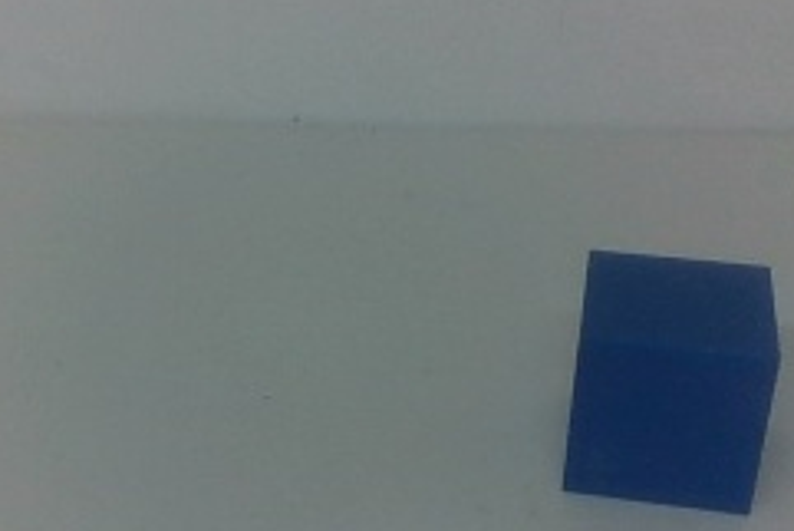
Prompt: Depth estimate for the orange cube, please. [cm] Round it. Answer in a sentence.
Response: There isn't an orange cube in this view.

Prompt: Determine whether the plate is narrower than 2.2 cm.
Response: This image doesn't seem to have a plate in it.

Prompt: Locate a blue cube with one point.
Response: [670, 380]

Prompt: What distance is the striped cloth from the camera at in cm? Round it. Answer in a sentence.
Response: I don't see a striped cloth.

